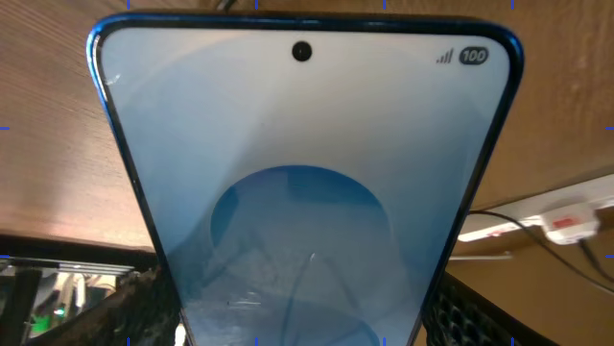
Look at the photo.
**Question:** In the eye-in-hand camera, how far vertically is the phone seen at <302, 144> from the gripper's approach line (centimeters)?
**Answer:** up by 4.9 centimeters

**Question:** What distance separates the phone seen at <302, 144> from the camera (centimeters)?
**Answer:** 6.6 centimeters

